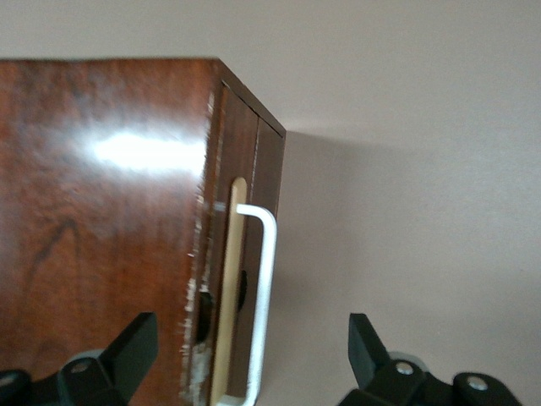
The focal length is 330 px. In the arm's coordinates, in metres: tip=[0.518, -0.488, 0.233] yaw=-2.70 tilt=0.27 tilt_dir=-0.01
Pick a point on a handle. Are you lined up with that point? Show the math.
Handle: at (261, 295)
Going straight down, the gripper lands at: (312, 262)
Gap right in the picture ~ -0.018 m
Gap up in the picture ~ -0.003 m
Picture right, in the arm's axes = (cos(yaw), sin(yaw)) = (cos(-2.70), sin(-2.70)) = (-0.904, -0.427)
Picture up, in the arm's axes = (-sin(yaw), cos(yaw)) = (0.427, -0.904)
Move = gap right * picture right + gap up * picture up = -0.018 * (-0.904, -0.427) + (-0.003) * (0.427, -0.904) = (0.015, 0.010) m
Goal = tip + move = (0.518, -0.488) + (0.015, 0.010) = (0.533, -0.478) m
Length of the move = sqrt(0.015**2 + 0.010**2) = 0.018 m
Lined up (within 0.02 m)? 0.018 < 0.02, so yes
